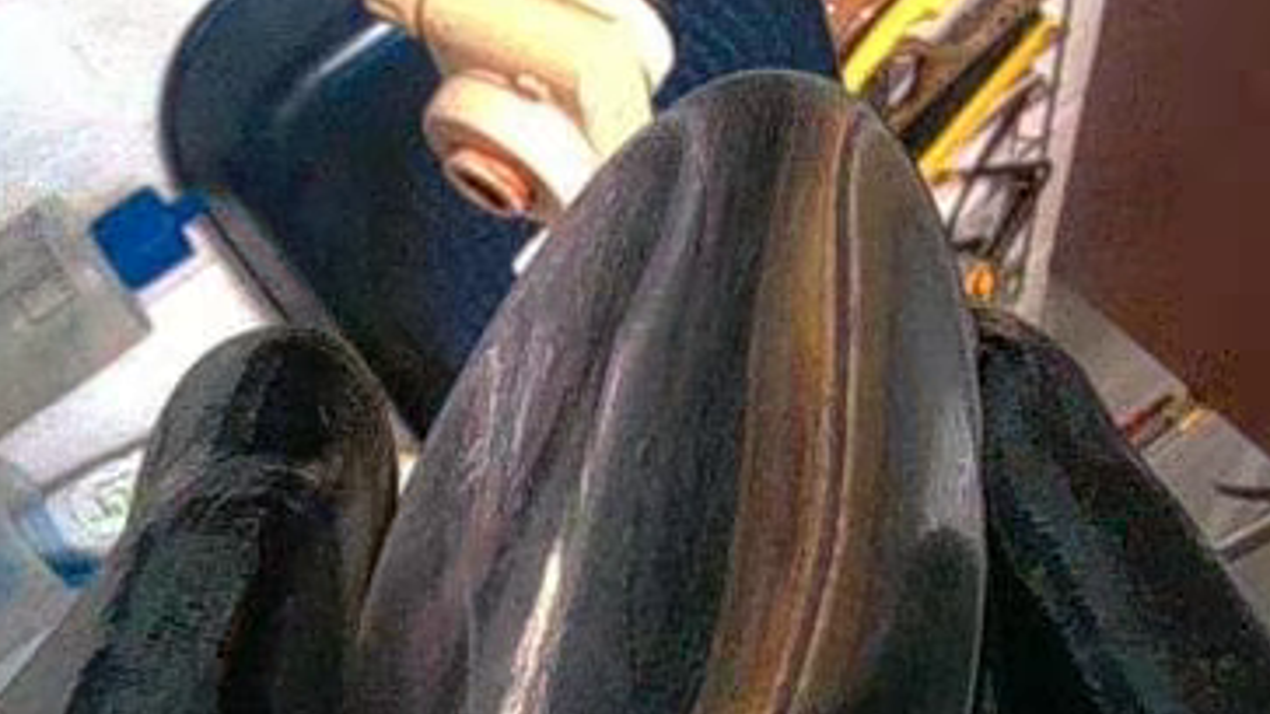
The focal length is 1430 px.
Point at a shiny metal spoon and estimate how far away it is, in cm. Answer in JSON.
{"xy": [669, 635], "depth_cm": 6.9}
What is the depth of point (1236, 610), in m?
0.06
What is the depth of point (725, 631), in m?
0.07
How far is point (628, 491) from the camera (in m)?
0.08
